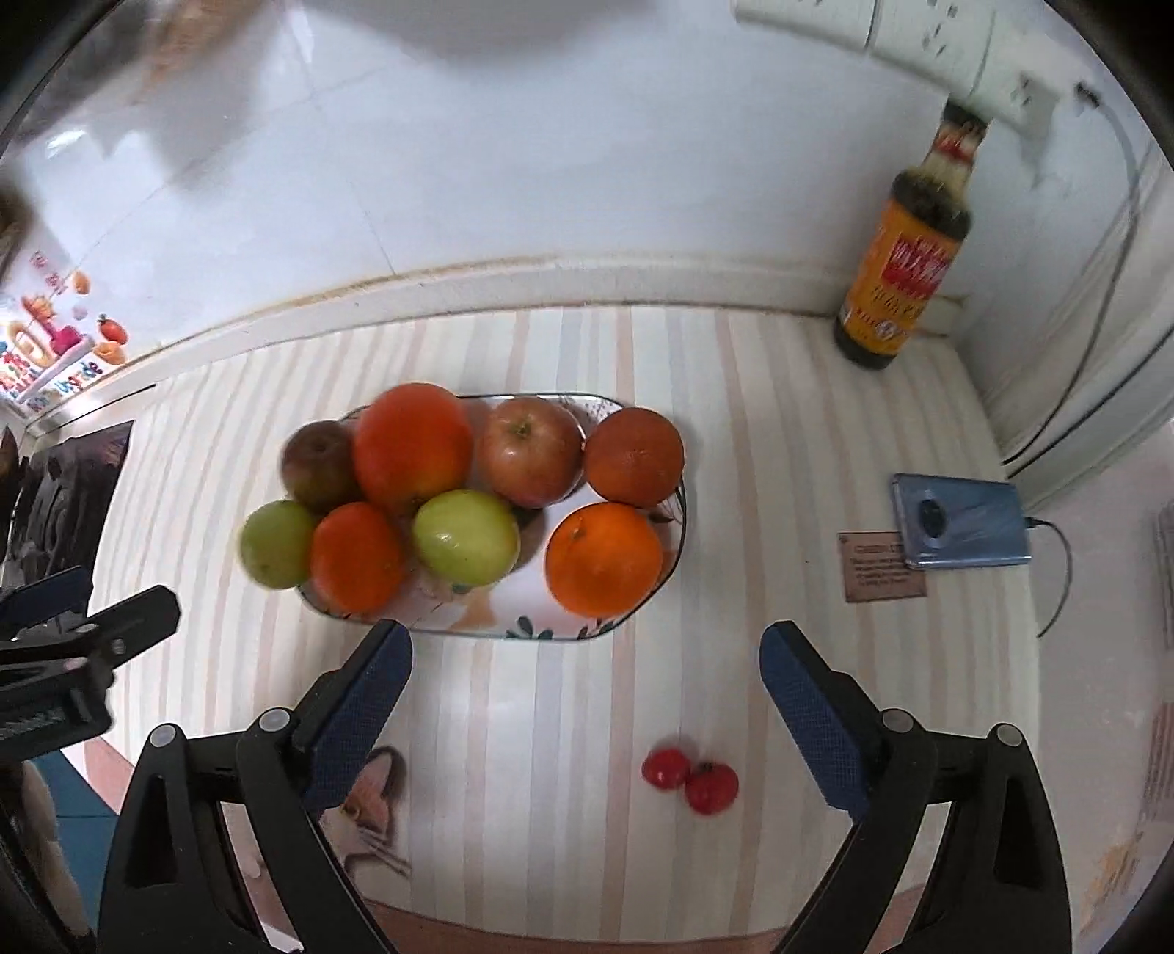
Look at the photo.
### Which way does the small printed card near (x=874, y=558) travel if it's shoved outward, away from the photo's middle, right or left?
right

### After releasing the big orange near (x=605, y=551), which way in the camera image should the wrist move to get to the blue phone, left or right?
right

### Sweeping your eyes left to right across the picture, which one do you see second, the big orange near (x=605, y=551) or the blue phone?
the blue phone

